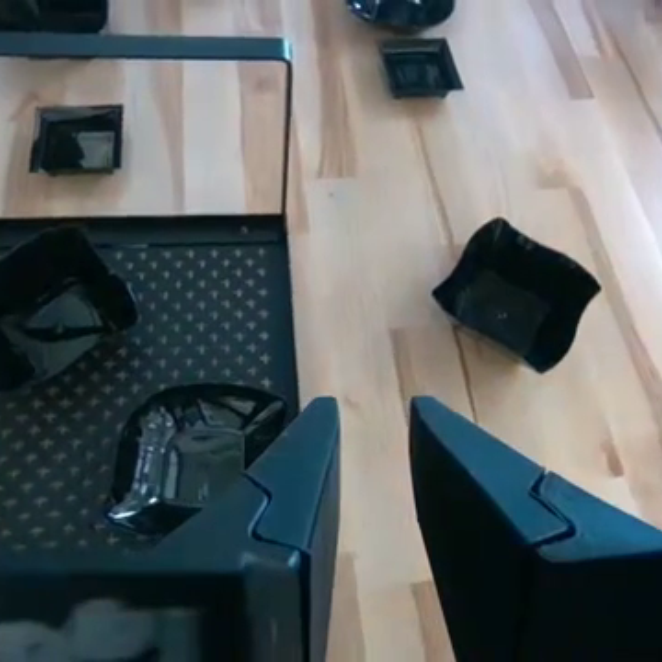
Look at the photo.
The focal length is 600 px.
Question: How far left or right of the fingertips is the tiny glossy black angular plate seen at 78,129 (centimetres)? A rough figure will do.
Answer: 20 centimetres left, more or less.

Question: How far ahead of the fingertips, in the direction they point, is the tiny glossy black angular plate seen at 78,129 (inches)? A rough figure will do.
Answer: About 14 inches, forward only.

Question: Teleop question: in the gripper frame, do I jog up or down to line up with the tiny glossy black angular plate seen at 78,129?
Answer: It's up in the gripper's frame.

